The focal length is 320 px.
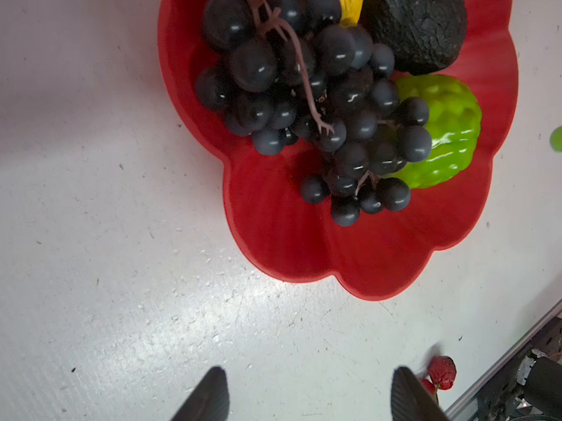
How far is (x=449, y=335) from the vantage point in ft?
1.11

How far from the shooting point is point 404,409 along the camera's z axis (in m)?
0.08

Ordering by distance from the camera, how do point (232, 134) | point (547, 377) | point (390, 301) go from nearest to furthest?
1. point (232, 134)
2. point (390, 301)
3. point (547, 377)

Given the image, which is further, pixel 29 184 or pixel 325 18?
pixel 29 184

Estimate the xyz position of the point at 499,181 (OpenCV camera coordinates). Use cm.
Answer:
(23.9, -3.0, 33.1)

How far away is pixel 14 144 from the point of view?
0.16 metres

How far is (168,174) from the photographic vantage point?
0.19 metres

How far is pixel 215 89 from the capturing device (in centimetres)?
14.1

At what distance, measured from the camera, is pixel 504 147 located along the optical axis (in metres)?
0.33

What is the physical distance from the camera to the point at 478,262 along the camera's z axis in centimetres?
33.9

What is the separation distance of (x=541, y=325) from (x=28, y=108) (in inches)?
23.58

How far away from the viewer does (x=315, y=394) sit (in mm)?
265

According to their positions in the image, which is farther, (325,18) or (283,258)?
(283,258)

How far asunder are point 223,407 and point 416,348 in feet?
0.92

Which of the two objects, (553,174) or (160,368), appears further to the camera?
(553,174)

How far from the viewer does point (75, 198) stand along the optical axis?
170 mm

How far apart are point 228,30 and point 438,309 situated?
314 millimetres

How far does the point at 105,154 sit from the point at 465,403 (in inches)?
17.56

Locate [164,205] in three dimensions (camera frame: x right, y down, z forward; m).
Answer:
(-0.064, -0.003, 0.188)

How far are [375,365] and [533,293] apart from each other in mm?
283

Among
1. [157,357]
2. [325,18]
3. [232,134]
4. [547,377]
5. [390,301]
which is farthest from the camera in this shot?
[547,377]

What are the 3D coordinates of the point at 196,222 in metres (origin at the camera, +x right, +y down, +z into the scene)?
(-0.049, 0.006, 0.198)

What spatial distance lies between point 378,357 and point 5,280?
271 mm
